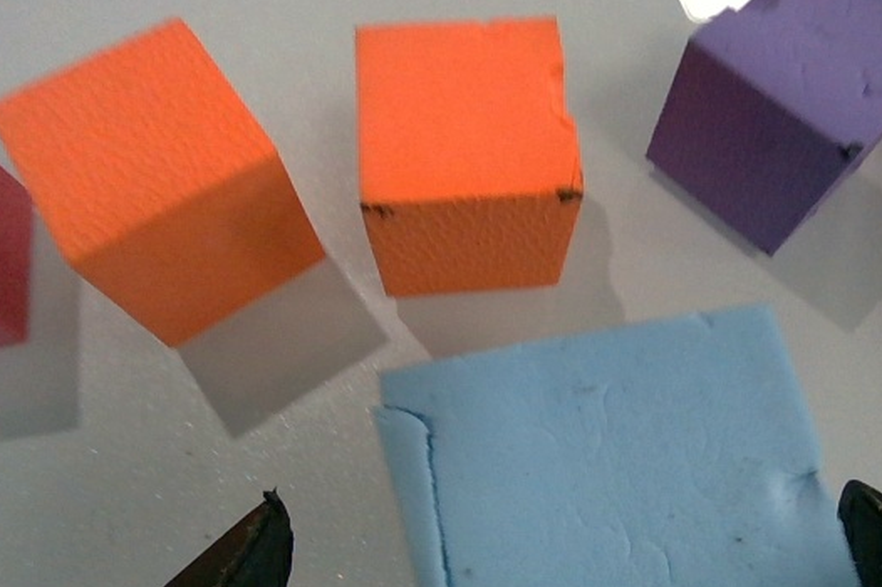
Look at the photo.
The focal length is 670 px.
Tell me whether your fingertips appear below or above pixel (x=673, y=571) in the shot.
Above.
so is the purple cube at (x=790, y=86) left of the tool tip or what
No.
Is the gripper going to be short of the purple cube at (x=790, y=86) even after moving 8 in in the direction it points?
No.
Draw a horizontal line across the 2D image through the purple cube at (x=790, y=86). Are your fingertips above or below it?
Below.
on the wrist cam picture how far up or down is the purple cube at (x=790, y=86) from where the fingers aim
Up 1.6 in.
